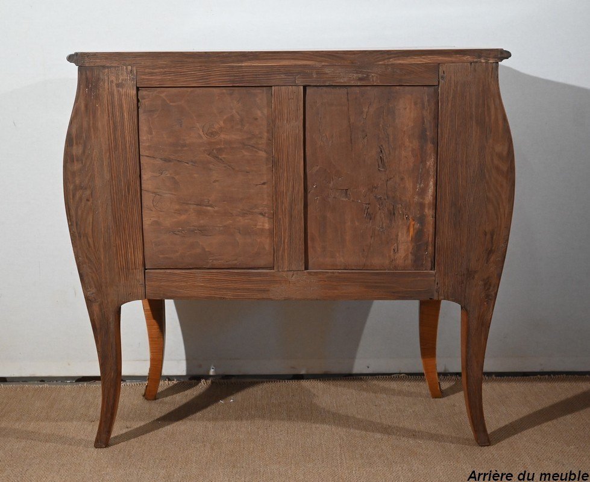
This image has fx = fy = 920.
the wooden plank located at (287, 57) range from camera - 192 centimeters
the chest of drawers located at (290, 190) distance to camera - 195 centimeters
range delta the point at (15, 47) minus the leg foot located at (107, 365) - 38 centimeters
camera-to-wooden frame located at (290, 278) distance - 199 centimeters
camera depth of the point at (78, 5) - 243 centimeters
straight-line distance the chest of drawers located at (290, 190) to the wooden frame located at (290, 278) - 19 centimeters
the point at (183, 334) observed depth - 260 centimeters
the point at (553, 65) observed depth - 246 centimeters
